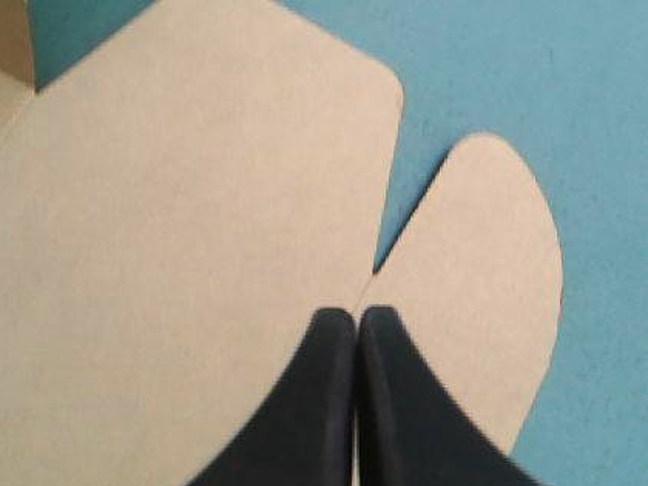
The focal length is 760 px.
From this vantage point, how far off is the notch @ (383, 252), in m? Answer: Roughly 0.383 metres from the viewpoint.
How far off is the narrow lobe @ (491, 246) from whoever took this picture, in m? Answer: The narrow lobe @ (491, 246) sits about 0.392 metres away.
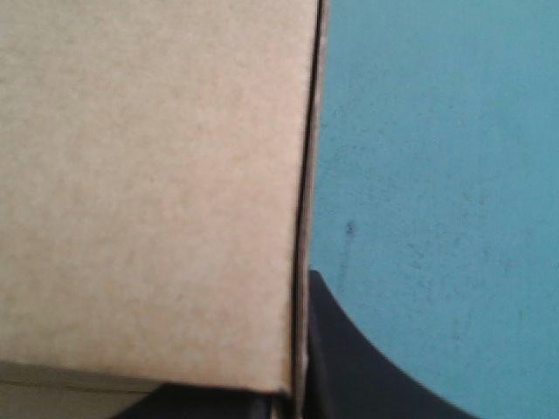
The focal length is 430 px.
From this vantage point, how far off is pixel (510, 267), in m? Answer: Roughly 0.274 metres from the viewpoint.
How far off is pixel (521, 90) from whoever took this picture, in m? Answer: Pixel (521, 90) sits about 0.325 metres away.
